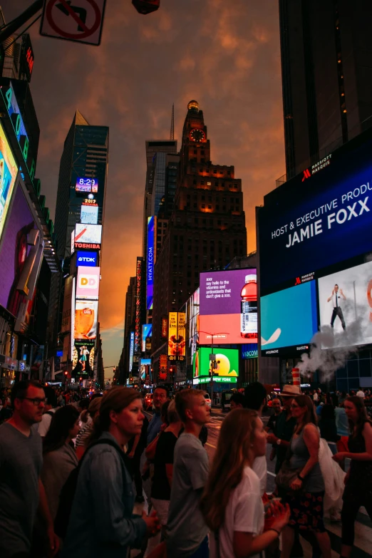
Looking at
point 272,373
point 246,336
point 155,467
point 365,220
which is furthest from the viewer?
point 246,336

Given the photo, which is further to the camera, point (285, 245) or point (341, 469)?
point (285, 245)

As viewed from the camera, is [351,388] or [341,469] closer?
[341,469]

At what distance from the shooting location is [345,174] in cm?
4088

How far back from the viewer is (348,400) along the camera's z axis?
6102 mm

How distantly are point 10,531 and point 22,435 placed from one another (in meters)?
0.77

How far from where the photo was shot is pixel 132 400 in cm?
337

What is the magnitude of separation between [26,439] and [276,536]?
2324 millimetres

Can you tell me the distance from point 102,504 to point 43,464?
6.65ft

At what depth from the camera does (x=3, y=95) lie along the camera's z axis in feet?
118

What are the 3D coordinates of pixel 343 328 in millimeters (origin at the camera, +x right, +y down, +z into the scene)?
(13427, 4183, 37969)

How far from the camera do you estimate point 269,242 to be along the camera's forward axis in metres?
52.4

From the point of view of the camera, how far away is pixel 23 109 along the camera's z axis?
2940 inches

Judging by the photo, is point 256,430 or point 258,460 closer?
point 256,430

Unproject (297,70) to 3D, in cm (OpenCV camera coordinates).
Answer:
(1991, -3728, 7969)

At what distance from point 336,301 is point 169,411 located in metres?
36.1

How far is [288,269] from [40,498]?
152ft

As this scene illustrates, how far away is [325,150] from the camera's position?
48031mm

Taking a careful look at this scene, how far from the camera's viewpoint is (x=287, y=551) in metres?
5.59

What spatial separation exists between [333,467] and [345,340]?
33020 mm

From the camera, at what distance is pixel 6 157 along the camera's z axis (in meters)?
37.5

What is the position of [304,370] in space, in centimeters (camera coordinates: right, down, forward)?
(1207, 935, 4541)

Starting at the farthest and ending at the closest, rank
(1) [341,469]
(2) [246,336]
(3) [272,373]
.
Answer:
(2) [246,336] → (3) [272,373] → (1) [341,469]
